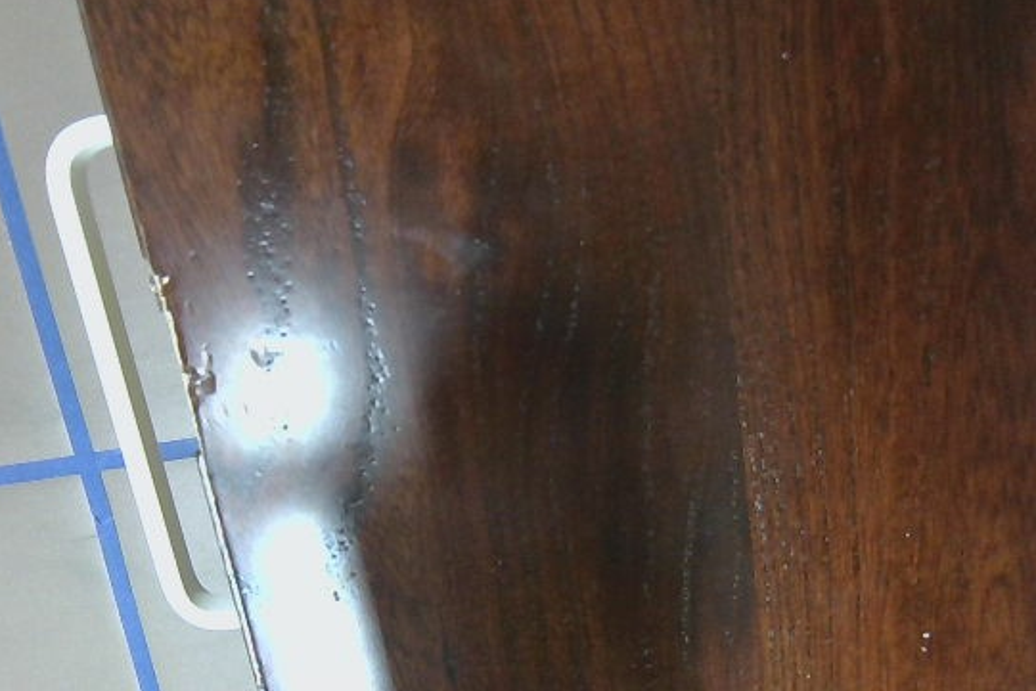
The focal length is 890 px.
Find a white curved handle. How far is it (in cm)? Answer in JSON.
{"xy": [205, 609], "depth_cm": 30.1}
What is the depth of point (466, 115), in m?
0.22
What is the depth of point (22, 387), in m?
0.44
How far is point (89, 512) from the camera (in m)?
0.46
